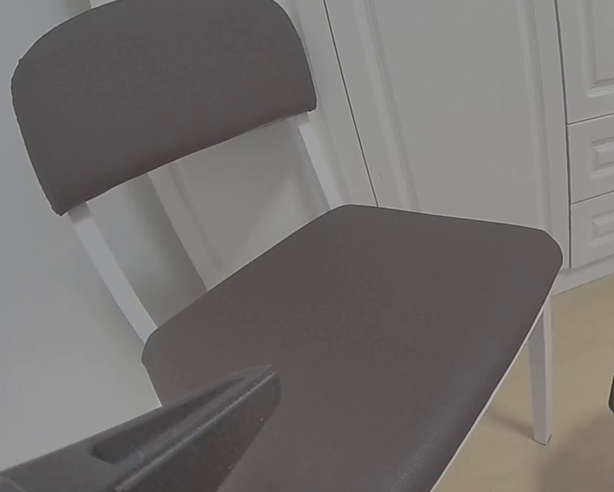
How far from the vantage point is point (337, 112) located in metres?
0.603

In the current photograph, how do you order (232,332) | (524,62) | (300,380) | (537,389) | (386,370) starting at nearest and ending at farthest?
1. (386,370)
2. (300,380)
3. (232,332)
4. (537,389)
5. (524,62)

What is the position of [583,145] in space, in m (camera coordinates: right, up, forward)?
(0.534, 0.193, 0.565)

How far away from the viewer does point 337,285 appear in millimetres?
406

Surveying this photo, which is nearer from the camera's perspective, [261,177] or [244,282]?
[244,282]

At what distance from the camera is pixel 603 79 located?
1.617ft

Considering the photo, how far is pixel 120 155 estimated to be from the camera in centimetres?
41.5

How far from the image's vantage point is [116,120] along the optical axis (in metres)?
0.406

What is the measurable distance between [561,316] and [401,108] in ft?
2.013

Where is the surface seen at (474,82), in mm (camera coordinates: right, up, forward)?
(275, 283, 543)

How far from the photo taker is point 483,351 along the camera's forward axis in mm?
258

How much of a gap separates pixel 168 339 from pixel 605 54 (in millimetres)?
843

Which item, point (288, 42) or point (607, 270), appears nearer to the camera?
point (288, 42)

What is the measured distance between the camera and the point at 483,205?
66.1 cm

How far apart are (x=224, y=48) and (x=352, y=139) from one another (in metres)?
0.264

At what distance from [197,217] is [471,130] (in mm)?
539

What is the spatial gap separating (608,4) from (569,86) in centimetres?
18.4

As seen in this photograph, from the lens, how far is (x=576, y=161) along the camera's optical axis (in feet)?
1.915

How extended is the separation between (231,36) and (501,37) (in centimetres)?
43.5

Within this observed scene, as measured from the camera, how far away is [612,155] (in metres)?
0.562

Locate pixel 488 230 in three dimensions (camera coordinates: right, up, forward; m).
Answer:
(0.203, 0.015, 0.383)

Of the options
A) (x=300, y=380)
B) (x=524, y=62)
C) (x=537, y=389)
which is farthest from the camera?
(x=524, y=62)

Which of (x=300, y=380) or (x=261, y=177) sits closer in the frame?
(x=300, y=380)
